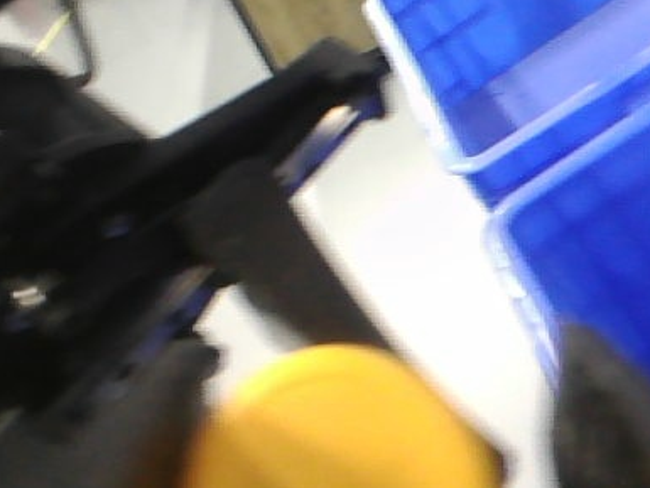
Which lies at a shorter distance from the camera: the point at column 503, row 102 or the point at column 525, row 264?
the point at column 525, row 264
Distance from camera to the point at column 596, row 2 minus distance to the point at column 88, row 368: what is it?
approx. 69.2 cm
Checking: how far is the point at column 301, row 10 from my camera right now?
approx. 279.0 cm
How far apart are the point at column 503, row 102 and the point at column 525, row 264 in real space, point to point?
approx. 42.3 cm
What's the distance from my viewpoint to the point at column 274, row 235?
approx. 16.1 cm
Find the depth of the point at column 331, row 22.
approx. 282.0 cm
